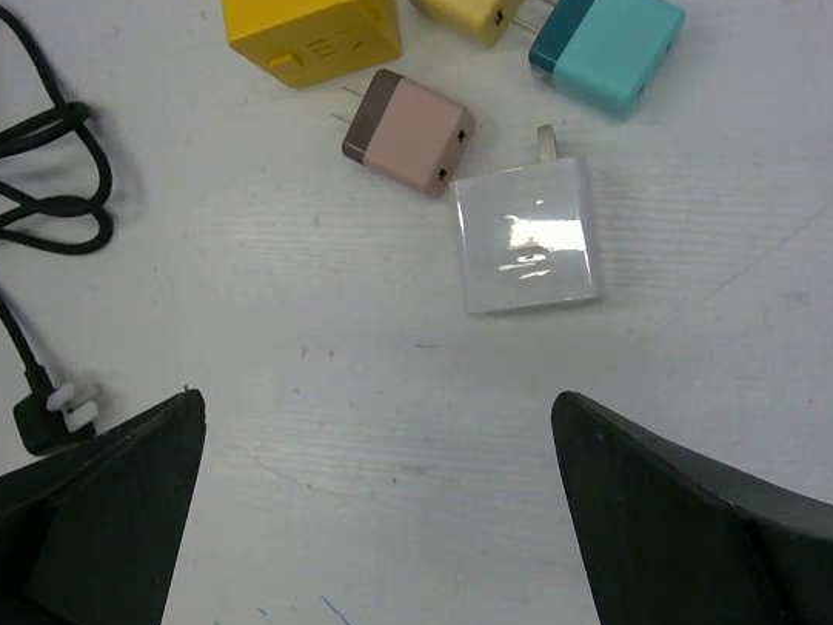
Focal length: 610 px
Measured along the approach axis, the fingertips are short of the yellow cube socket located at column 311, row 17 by 0.164 m.
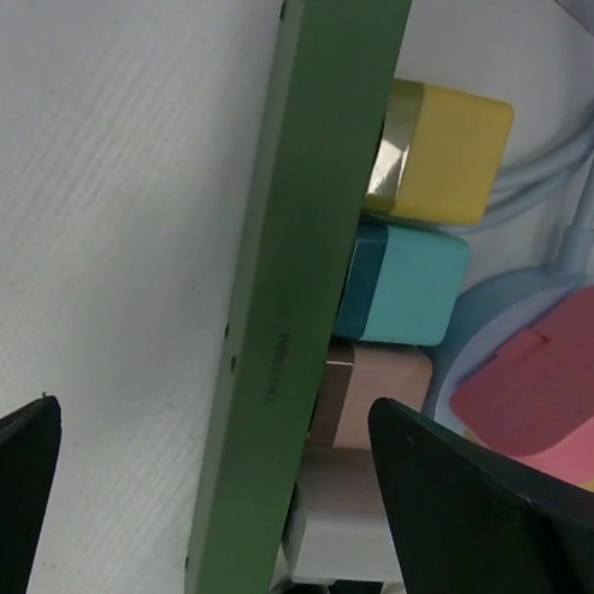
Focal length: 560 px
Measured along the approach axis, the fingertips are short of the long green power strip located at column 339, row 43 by 0.077 m.
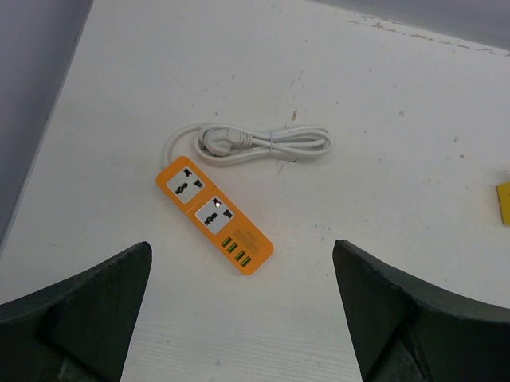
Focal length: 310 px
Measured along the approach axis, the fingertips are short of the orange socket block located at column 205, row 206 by 0.148 m.
